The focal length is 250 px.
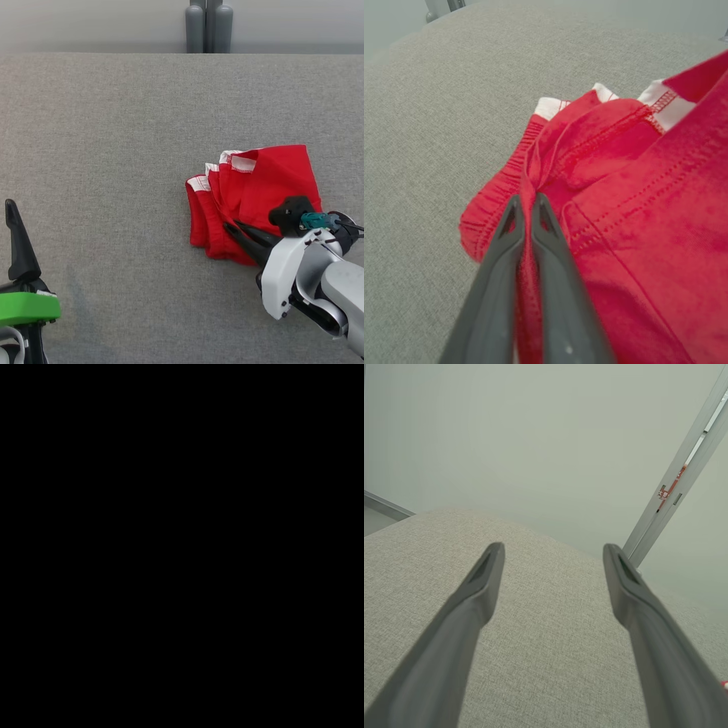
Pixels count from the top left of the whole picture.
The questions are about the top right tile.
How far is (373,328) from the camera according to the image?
0.478 feet

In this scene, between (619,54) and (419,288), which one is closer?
(419,288)

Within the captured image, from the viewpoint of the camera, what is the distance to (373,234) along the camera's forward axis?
0.179 metres

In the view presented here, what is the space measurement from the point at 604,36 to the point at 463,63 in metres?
0.172

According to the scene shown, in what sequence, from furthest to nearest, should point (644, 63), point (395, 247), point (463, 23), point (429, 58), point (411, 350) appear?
point (463, 23), point (429, 58), point (644, 63), point (395, 247), point (411, 350)

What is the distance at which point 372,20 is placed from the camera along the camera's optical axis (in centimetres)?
66.2

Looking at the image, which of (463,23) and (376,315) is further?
(463,23)

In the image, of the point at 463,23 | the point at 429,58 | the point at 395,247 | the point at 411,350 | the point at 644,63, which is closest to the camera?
the point at 411,350

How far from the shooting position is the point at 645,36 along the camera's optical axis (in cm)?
30.0

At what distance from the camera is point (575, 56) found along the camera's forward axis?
276 millimetres

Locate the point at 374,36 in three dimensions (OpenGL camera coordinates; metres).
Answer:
(-0.515, 0.440, -0.686)

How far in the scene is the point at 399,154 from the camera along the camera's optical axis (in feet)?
0.710

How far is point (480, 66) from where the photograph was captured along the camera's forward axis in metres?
0.285

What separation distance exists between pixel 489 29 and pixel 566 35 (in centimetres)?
11.9

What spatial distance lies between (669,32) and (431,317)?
14.67 inches

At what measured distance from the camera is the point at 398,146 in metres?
0.223

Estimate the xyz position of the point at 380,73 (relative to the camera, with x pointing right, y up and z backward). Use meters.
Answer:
(-0.227, 0.150, -0.317)

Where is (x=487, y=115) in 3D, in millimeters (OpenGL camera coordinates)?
(-55, 62, -230)

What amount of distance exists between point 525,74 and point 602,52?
8.7 cm

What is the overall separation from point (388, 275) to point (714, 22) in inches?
27.32

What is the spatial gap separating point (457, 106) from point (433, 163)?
2.82 inches

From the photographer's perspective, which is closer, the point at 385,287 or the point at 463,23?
the point at 385,287

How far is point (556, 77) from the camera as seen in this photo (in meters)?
0.255
